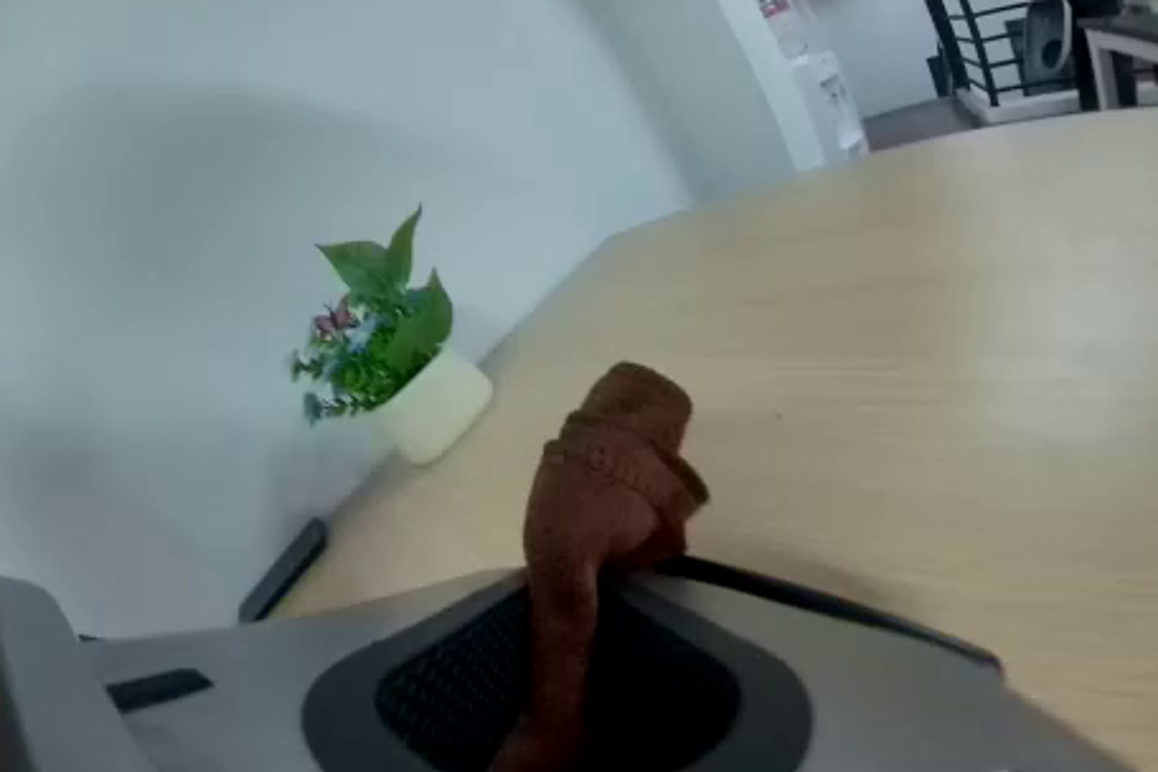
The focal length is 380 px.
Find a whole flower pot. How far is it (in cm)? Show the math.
Pixel: (440, 402)
Edges: (393, 446), (478, 369)
Size in pixels = √((478 − 393)² + (446 − 369)²) = 115 px
Real size ≈ 11.8 cm
Distance = focal length × real size ÷ size in pixels = 380 × 11.8 ÷ 115 = 39.0 cm
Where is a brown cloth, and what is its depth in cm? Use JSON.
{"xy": [615, 496], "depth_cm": 9.6}
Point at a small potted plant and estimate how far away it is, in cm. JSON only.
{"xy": [374, 356], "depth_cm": 32.8}
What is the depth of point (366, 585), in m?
0.264
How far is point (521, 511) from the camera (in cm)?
24.4
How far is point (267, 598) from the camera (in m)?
0.299
